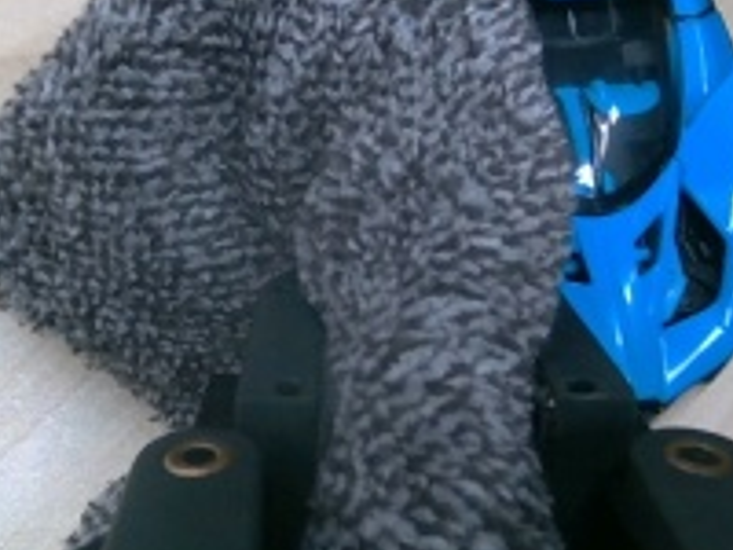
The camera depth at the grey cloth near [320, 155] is 0.09 meters.
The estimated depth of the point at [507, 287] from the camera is 0.08 meters.
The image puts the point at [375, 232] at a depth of 0.08 meters.
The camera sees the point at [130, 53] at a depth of 0.09 meters.
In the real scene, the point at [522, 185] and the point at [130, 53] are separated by 0.04 meters, point to point.
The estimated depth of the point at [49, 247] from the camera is 0.09 meters.
